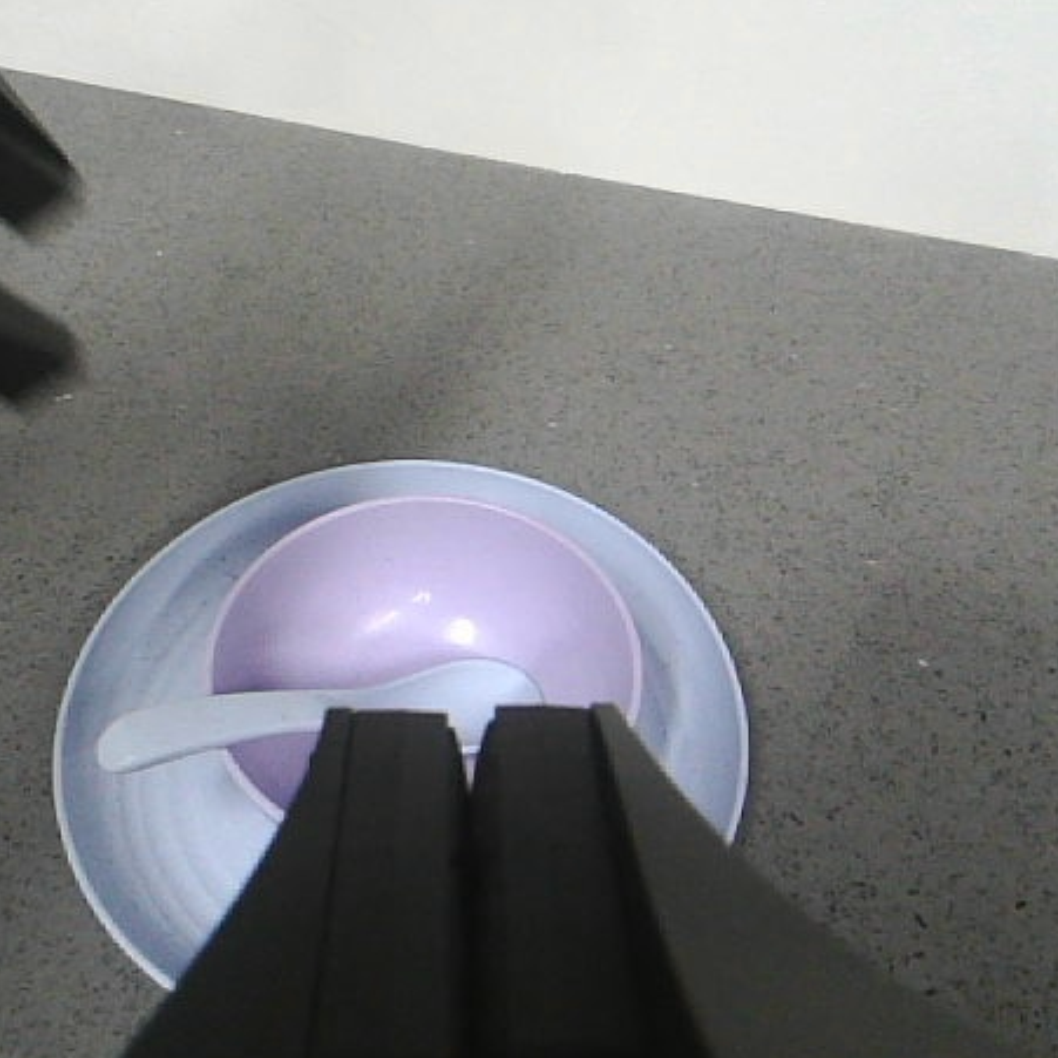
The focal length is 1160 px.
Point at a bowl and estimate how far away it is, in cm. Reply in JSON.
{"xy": [388, 589], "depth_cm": 41.1}
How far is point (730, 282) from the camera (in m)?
0.595
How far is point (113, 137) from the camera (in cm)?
69.8
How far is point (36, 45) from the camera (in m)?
0.743
